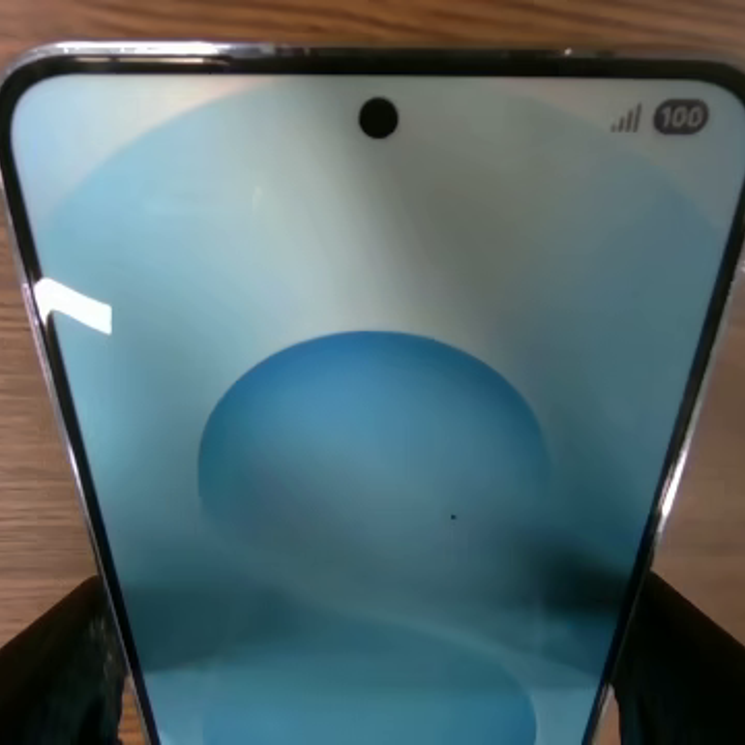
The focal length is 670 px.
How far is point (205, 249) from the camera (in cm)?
7.0
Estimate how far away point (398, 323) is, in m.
0.07
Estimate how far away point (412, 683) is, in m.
0.10
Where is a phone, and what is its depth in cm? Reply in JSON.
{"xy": [379, 251], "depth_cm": 7.0}
